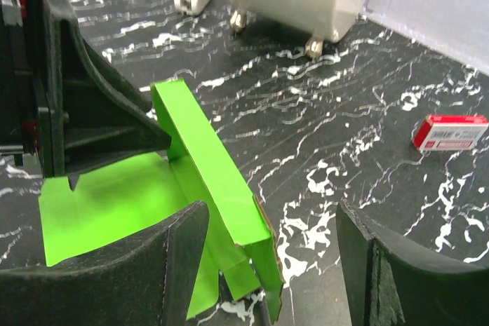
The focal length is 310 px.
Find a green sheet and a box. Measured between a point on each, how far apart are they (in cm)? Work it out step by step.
Green sheet: at (129, 194), depth: about 25.6 cm
Box: at (447, 132), depth: about 32.3 cm
Offset across the image: about 31.1 cm
Depth offset = 32.3 - 25.6 = 6.7 cm
Distance = sqrt(offset across the image^2 + depth offset^2) = sqrt(31.1^2 + 6.7^2) = 31.8 cm
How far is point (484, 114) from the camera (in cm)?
40.4
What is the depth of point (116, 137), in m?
0.205
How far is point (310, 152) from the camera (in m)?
0.316
